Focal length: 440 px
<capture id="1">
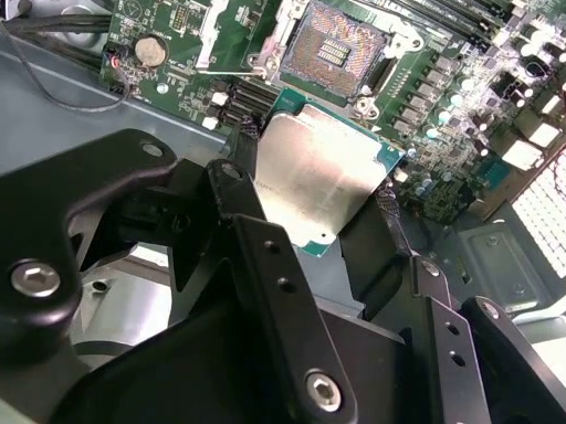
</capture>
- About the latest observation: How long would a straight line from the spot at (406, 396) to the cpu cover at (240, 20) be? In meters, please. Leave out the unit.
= 0.263
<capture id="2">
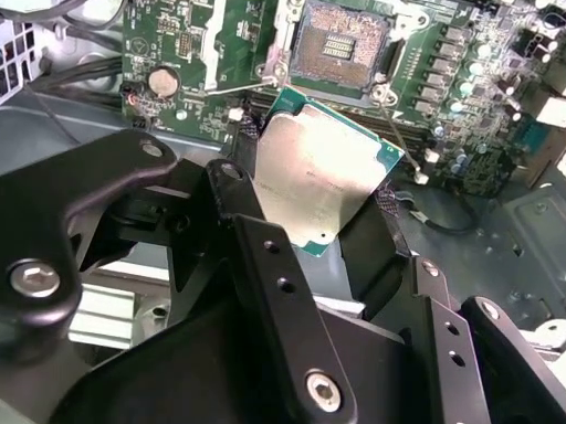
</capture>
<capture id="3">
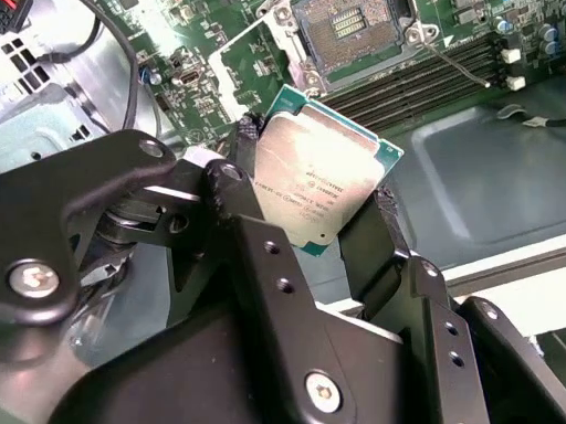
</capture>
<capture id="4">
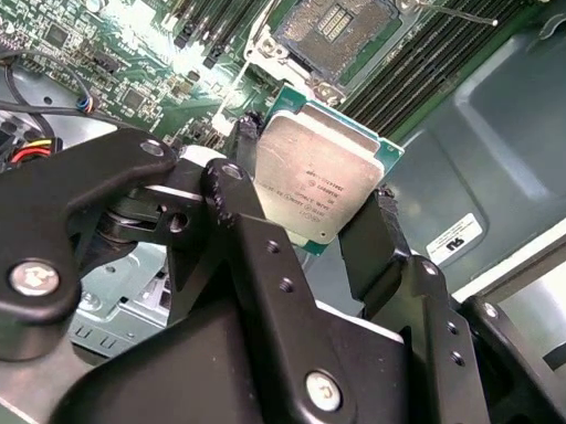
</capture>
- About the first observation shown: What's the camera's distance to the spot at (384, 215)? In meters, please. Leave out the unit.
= 0.141
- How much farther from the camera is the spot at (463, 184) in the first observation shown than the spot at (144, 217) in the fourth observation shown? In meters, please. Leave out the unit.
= 0.250
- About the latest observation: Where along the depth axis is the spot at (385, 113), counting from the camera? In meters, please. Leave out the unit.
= 0.296
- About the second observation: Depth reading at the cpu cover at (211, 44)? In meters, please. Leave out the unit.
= 0.292
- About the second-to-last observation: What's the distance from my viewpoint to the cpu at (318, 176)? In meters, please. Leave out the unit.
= 0.145
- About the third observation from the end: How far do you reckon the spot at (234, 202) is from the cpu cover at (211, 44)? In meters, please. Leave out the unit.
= 0.223
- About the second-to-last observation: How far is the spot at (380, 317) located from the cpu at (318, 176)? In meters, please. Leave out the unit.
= 0.052
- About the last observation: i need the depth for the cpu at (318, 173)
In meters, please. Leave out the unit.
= 0.144
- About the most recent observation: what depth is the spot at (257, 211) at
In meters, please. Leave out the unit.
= 0.102
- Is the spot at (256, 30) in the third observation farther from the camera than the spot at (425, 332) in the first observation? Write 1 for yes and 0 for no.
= 1
